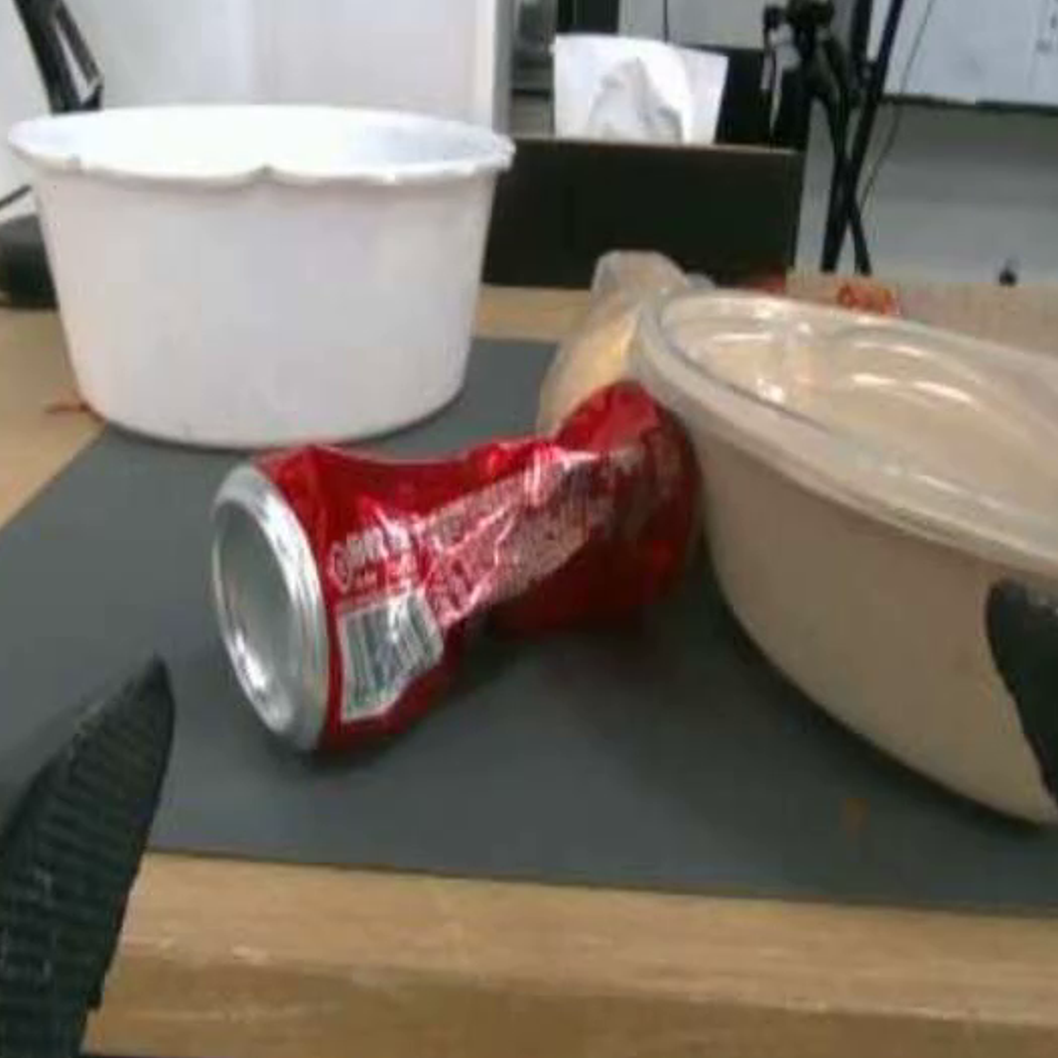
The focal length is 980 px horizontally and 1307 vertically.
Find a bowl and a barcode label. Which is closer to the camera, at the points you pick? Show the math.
Bowl: pixel (267, 267), depth ≈ 38.1 cm
Barcode label: pixel (387, 639), depth ≈ 24.1 cm
Comparison: 24.1 < 38.1
Closer to the camera: barcode label
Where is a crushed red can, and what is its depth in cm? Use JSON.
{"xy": [361, 569], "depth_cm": 23.7}
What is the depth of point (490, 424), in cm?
46.1
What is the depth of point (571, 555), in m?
0.28
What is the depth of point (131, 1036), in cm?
21.1
